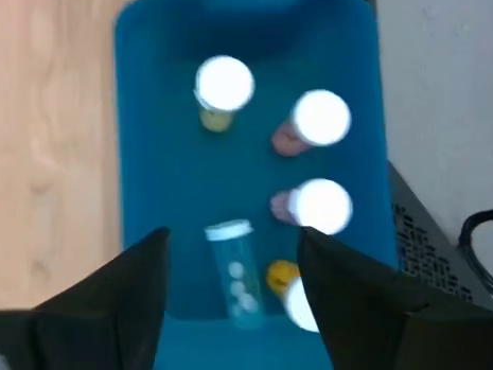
Input: If a perception system reported the white cap located at (321, 115)'s side relative to the gripper in the camera view without error, which side would it report, right or left?
1) right
2) left
Output: 1
Input: So that the arms' paths don't cross, which object should the left-hand arm in the image handle, the bottle located at (227, 233) or the white cap located at (321, 115)?
1) the white cap
2) the bottle
Output: 2
